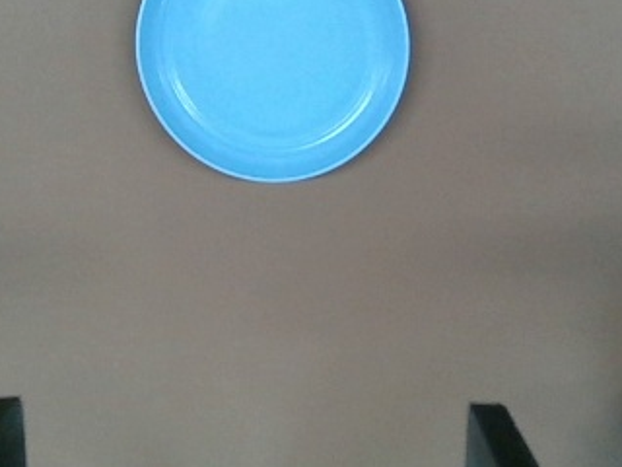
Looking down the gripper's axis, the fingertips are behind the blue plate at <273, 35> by 16.1 inches.
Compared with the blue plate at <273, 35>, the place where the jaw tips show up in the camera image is lower.
